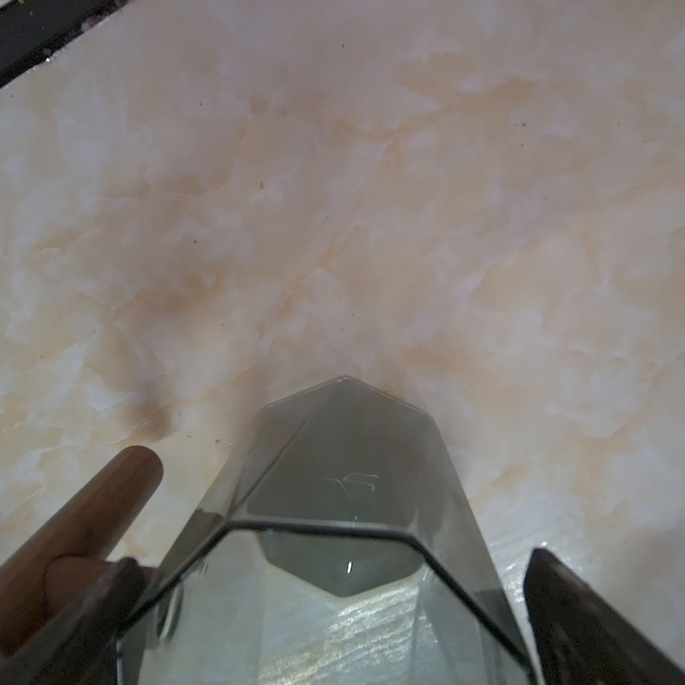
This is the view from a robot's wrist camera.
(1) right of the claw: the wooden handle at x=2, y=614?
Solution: no
